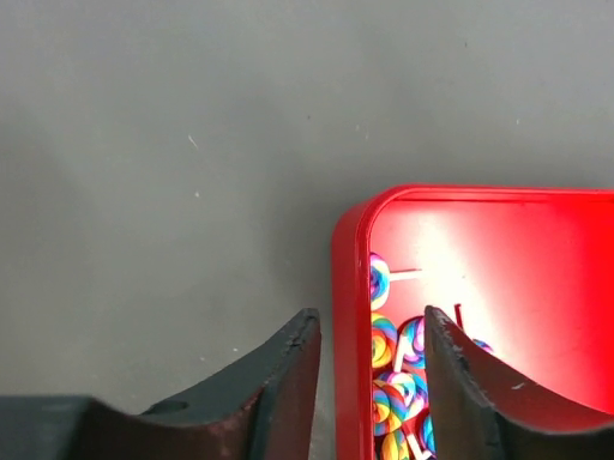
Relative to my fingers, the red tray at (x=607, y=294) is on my right.
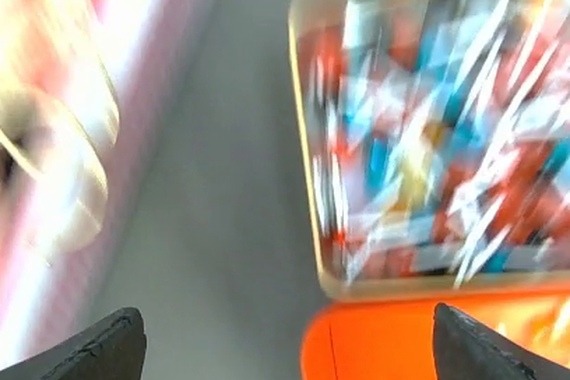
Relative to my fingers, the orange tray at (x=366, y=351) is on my right.
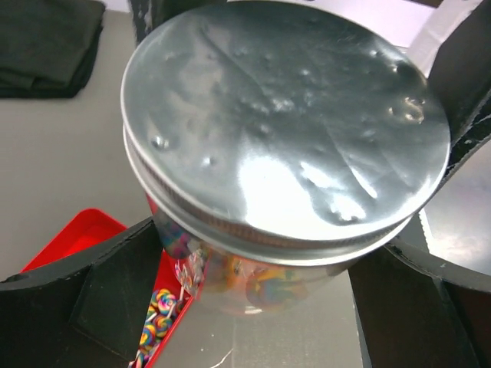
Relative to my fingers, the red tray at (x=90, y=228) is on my left.
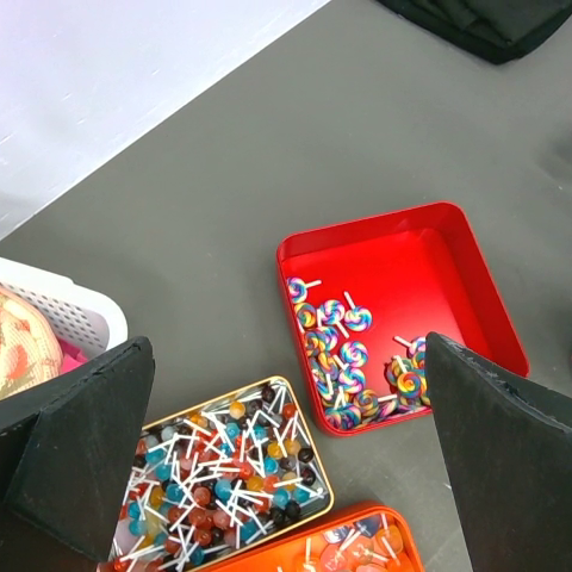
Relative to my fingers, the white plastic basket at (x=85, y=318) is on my left.
